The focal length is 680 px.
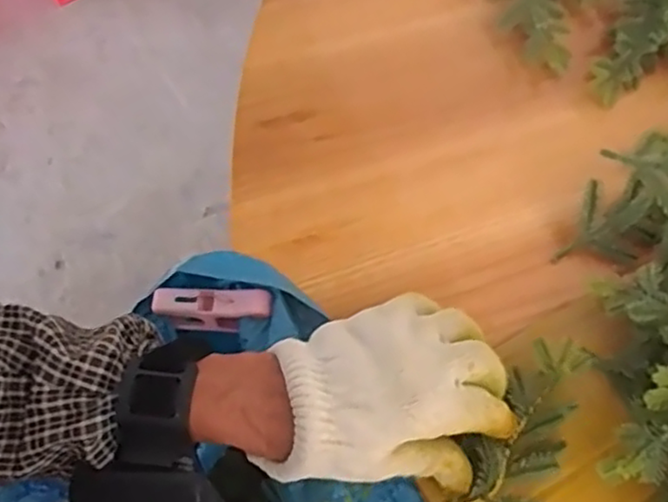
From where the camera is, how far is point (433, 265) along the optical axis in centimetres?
42.5

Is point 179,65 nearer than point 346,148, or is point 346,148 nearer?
point 346,148

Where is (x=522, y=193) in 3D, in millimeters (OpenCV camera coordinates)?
(124, -38, 453)

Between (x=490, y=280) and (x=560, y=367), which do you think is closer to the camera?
(x=560, y=367)

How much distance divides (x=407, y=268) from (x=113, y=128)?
1.093 m

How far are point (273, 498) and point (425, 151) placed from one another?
0.268 m

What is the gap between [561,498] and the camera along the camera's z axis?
1.188 feet

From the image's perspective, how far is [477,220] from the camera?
441 millimetres

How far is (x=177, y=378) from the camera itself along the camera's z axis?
12.54 inches

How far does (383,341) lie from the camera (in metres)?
0.332

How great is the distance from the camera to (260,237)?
0.423 meters

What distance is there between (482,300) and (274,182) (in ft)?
0.494

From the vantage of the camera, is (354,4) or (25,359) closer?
(25,359)

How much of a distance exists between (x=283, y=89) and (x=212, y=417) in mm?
245

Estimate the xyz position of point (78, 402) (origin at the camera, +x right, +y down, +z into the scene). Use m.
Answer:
(-0.121, 0.072, 0.317)

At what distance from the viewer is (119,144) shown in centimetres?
135.5

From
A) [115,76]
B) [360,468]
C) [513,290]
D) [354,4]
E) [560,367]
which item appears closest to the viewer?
[360,468]

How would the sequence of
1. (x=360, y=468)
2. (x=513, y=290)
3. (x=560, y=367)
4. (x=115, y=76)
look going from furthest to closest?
(x=115, y=76) → (x=513, y=290) → (x=560, y=367) → (x=360, y=468)

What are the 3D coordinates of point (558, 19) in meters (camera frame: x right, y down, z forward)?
(0.159, -0.165, 0.494)

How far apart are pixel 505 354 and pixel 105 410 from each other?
0.223 meters

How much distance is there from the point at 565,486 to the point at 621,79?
0.929 feet

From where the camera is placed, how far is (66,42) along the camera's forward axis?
4.617ft

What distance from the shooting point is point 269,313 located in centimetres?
39.0
